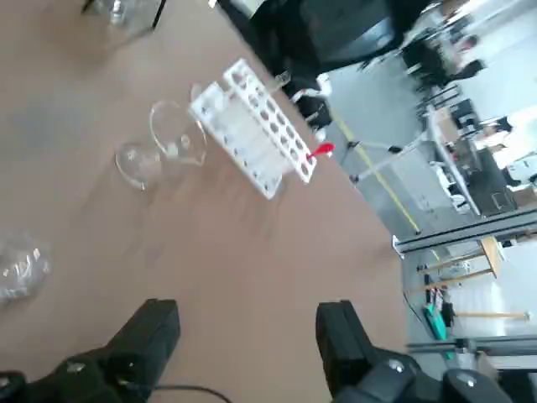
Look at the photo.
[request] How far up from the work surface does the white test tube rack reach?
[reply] Its top is 3.9 inches up.
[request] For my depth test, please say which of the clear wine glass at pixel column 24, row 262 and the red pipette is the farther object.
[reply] It would be the red pipette.
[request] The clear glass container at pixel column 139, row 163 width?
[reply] The clear glass container at pixel column 139, row 163: about 2.4 inches.
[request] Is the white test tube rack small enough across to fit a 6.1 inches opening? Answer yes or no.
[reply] yes
